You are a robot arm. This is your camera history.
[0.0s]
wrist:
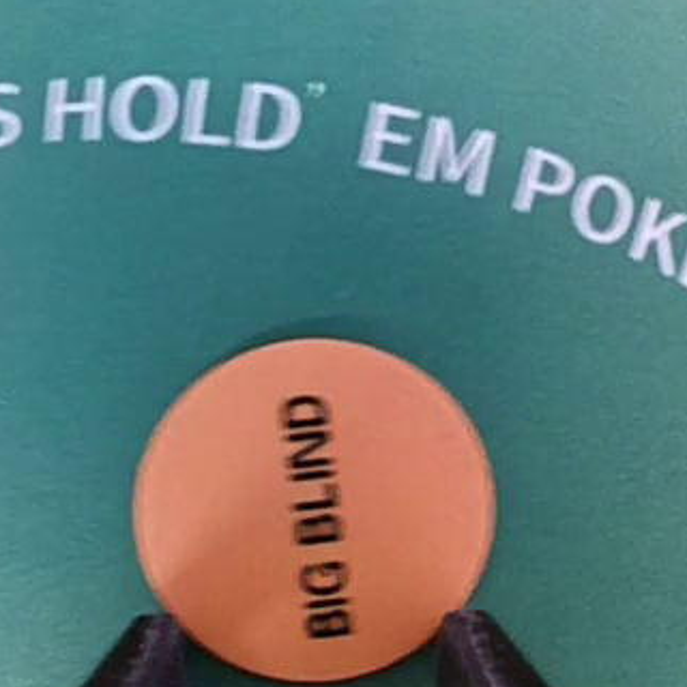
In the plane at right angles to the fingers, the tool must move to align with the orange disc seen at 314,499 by zero centimetres right and two centimetres up.
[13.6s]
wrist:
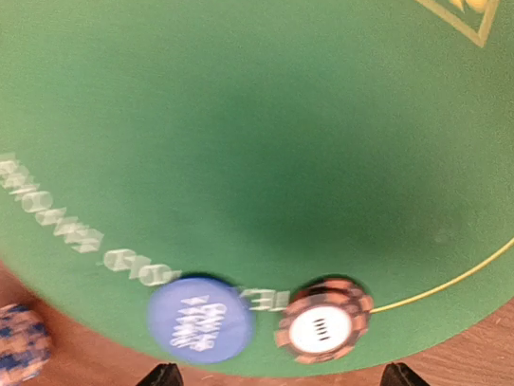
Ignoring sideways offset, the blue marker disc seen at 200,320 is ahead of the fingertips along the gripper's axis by four centimetres.
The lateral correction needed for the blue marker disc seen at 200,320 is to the left.
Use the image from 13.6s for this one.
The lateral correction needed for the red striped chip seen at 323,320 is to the right.
